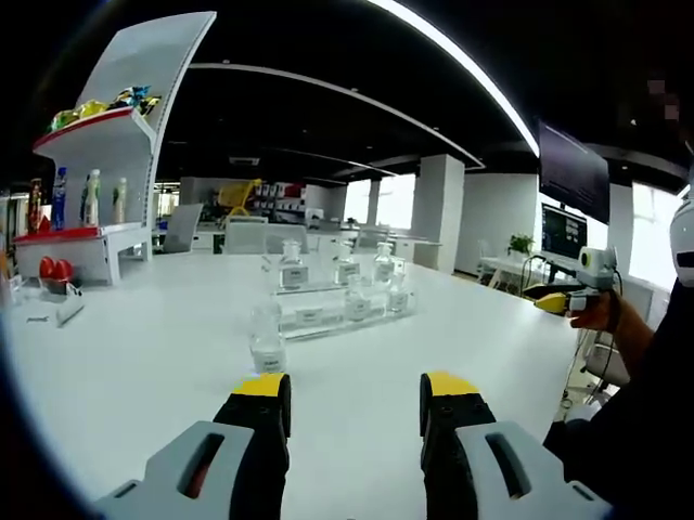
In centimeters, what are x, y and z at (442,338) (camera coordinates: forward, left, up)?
(41.0, -17.4, -14.8)

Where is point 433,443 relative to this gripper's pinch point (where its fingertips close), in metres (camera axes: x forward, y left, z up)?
(-0.070, -0.028, -0.008)

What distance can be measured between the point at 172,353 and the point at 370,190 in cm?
564.0

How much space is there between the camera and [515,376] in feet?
0.89

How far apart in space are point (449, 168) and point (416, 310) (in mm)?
4400

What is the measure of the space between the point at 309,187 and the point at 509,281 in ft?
16.47

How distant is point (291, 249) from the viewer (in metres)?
0.41

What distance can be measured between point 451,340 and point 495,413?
205 millimetres

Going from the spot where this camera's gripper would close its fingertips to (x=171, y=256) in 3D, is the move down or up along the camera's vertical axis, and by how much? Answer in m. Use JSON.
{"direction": "up", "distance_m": 0.084}

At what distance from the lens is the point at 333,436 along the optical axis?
0.18 meters

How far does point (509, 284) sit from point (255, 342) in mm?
2584

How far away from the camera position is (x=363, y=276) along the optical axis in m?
0.48

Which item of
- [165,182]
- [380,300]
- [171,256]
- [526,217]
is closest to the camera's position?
[380,300]

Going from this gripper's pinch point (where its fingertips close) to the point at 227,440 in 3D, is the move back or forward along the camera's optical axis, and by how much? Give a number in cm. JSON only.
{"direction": "back", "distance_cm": 7.9}

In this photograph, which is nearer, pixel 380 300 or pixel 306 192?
pixel 380 300

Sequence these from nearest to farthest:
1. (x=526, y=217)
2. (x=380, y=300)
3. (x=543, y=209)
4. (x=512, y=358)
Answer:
(x=512, y=358) → (x=380, y=300) → (x=543, y=209) → (x=526, y=217)

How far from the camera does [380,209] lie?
556.5cm

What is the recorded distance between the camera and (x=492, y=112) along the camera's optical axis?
2.30 m

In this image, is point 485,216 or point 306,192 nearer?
point 485,216

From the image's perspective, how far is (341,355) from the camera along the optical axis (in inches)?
13.07

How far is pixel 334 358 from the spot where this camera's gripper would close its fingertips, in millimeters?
221

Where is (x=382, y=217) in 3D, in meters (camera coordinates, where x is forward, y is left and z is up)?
(5.532, -0.685, 1.138)

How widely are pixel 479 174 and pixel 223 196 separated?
5.15 metres

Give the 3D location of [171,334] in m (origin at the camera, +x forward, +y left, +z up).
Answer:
(0.285, 0.311, -0.121)

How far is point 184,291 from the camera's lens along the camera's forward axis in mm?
470

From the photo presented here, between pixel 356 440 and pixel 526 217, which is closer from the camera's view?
pixel 356 440

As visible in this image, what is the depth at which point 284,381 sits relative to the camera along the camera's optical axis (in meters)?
0.10
